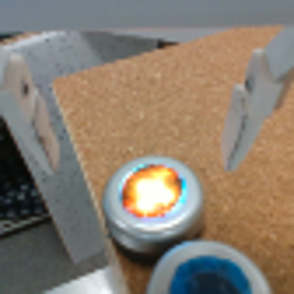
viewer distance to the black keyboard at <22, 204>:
163.1 centimeters
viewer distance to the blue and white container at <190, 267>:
19.8 centimeters
